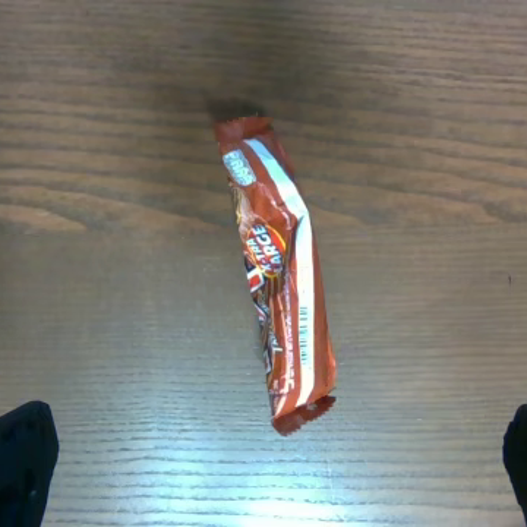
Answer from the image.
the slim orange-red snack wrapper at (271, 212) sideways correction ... 0.4 cm to the left
